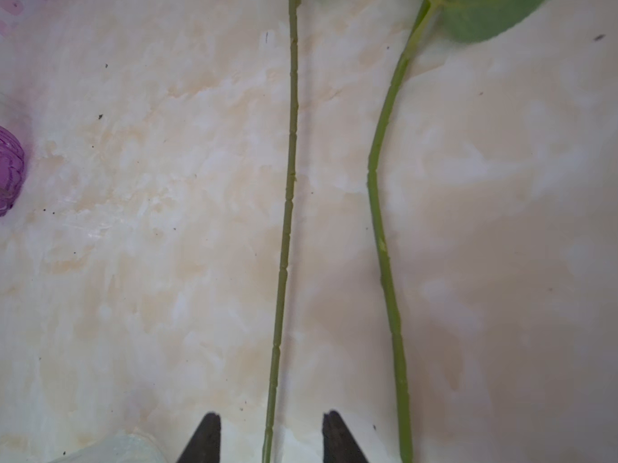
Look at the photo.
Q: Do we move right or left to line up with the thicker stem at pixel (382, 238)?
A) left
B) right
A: B)
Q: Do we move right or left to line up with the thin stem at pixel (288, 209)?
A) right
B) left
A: A)
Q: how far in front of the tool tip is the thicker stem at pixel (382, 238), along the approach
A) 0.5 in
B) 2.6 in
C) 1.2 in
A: B)
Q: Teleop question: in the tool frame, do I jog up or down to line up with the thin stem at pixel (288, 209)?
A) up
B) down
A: A)
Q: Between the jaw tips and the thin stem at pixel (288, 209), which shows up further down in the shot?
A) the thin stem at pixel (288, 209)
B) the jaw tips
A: B)
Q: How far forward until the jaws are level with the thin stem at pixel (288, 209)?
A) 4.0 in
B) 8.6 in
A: A)
